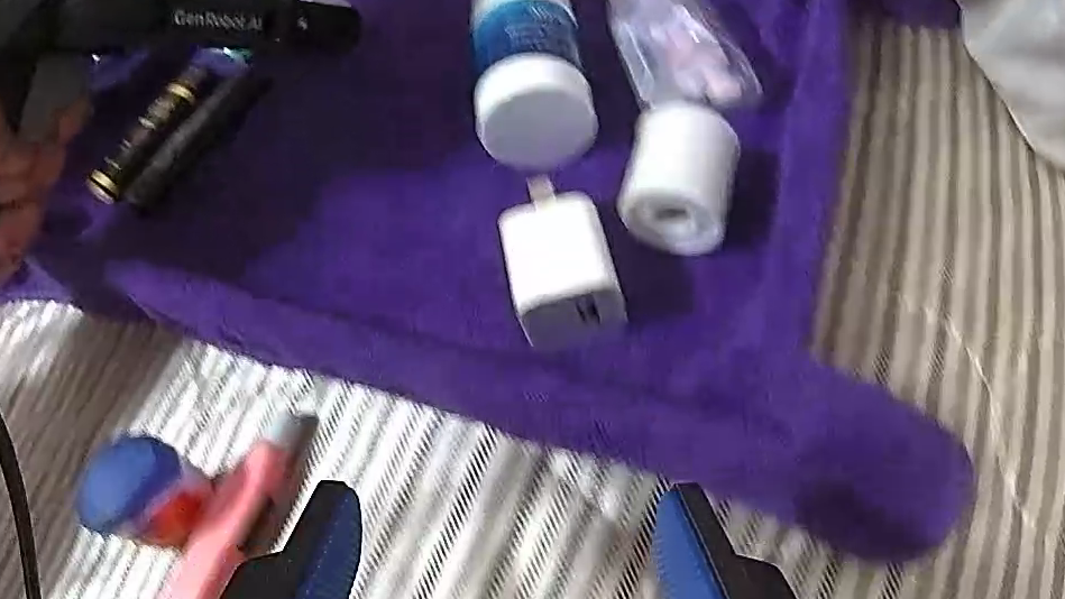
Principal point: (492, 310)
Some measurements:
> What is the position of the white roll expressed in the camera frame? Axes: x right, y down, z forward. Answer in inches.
(1.8, -1.8, 6.9)
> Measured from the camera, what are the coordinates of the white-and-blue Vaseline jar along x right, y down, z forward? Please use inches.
(0.3, -2.5, 7.7)
